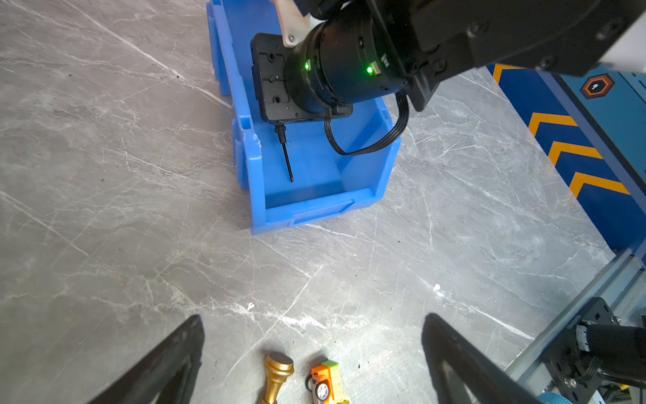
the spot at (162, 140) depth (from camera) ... 10.5 in.
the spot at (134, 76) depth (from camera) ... 11.2 in.
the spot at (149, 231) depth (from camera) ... 9.1 in.
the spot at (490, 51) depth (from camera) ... 3.6 in.
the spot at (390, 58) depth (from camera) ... 5.0 in.
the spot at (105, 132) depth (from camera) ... 9.9 in.
